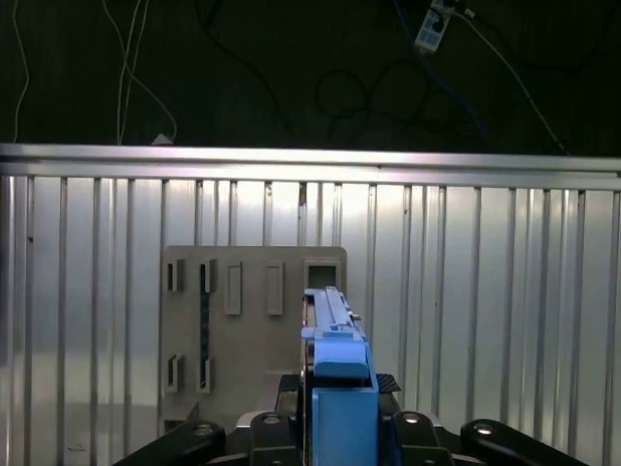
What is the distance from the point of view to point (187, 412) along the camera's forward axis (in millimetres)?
426

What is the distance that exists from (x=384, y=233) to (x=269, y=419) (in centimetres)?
36.5

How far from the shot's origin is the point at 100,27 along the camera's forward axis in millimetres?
1318

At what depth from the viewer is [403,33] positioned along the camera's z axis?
1.286 meters

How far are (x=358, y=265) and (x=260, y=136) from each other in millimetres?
951

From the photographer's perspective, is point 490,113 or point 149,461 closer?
point 149,461

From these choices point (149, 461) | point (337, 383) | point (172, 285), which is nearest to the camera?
point (149, 461)

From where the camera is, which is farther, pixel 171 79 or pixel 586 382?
pixel 171 79

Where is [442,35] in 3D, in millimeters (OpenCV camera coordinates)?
(425, -635, 1284)

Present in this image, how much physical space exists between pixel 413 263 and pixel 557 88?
3.881 ft

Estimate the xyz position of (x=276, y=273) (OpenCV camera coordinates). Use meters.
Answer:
(-0.037, 0.045, 0.442)

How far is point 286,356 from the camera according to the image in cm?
45.0

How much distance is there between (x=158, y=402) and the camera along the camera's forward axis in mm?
461

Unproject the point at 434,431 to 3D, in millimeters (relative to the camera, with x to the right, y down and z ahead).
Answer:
(33, 53, 106)

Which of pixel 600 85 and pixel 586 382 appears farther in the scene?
pixel 600 85

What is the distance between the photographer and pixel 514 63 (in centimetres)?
128.5

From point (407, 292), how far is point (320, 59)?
1053 mm

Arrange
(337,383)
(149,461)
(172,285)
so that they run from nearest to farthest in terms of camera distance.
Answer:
(149,461)
(337,383)
(172,285)

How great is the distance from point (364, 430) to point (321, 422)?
14 mm

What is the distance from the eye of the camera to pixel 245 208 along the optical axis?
0.459 meters

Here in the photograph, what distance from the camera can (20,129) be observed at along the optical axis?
1329 millimetres

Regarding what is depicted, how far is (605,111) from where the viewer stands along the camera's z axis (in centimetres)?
128.8

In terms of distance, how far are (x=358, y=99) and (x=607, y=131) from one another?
32.09 inches
